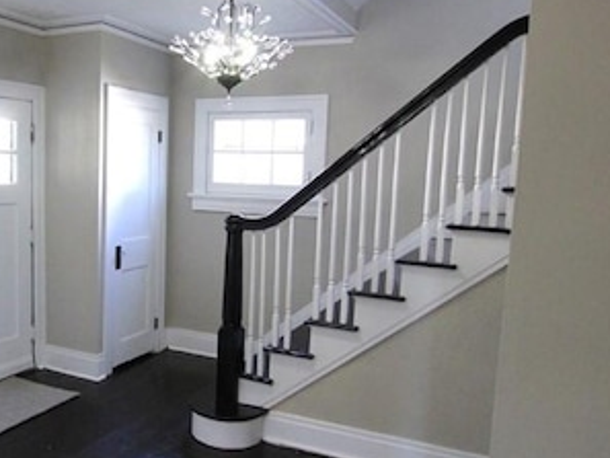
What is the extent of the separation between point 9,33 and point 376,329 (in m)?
3.08

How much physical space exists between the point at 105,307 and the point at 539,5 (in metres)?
3.50

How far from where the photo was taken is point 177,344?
491 centimetres

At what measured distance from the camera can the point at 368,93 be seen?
440 centimetres

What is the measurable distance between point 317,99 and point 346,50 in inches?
15.8

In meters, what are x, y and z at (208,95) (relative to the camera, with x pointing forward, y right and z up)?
(4.72, -0.82, 1.09)

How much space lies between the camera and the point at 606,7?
134cm

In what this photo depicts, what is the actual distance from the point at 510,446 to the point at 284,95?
3.57 meters

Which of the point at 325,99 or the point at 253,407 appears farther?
the point at 325,99

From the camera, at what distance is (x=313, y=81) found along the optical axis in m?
4.54

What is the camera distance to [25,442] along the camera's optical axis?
2.99 meters

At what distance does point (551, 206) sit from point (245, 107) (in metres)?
3.56

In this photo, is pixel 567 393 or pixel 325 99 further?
pixel 325 99

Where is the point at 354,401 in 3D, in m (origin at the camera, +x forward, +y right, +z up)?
(3.25, 0.24, -0.95)

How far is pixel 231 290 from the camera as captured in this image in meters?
3.34

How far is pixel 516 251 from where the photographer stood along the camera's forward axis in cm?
141

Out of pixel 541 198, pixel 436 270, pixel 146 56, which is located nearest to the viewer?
pixel 541 198

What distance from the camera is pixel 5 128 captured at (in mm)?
3726

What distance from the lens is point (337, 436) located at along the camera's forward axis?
327 centimetres

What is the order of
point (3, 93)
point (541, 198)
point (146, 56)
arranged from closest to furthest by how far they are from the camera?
point (541, 198) < point (3, 93) < point (146, 56)

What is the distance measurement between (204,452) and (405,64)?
2.93 meters

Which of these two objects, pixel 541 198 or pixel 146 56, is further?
pixel 146 56

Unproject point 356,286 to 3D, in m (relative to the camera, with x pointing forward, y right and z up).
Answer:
(3.29, 0.25, -0.32)
